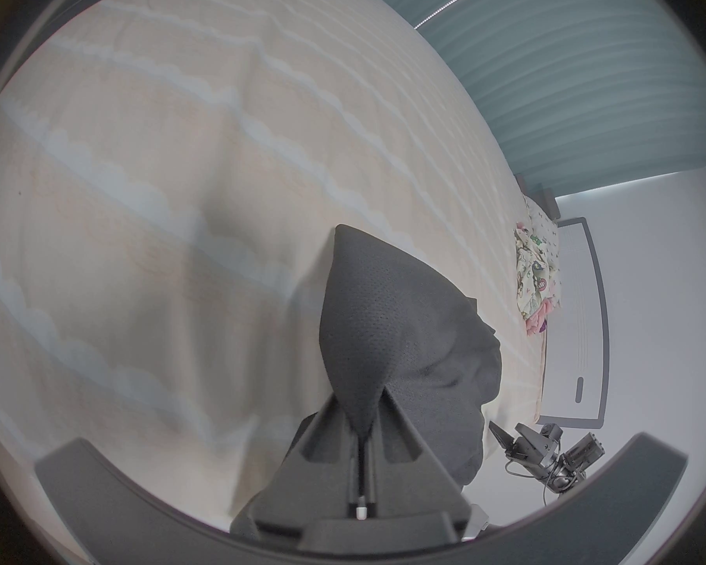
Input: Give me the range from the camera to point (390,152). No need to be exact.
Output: 176 mm
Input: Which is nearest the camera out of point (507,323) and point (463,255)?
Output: point (463,255)
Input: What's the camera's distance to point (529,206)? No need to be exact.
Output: 1056 mm
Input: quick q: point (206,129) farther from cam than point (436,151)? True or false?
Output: false
